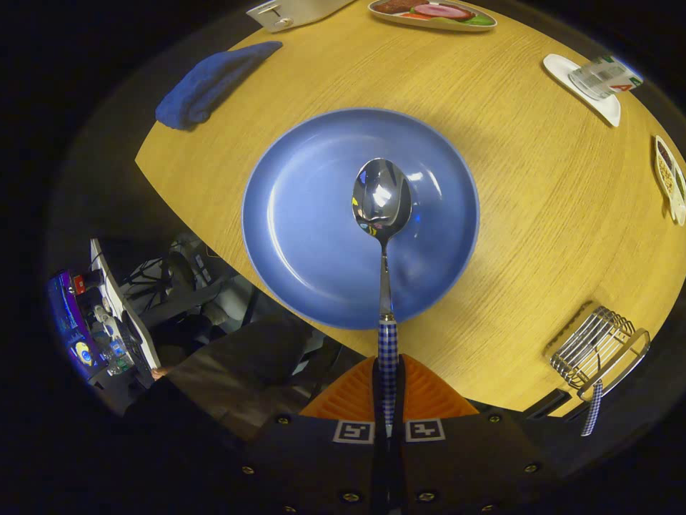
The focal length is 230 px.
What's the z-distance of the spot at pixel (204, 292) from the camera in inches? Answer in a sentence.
The scene depth at the spot at pixel (204, 292) is 42.7 in.
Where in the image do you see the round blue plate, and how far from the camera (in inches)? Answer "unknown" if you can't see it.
(299, 214), 8.3 in
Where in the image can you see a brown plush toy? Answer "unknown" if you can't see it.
unknown
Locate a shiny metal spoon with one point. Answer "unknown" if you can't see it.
(383, 207)
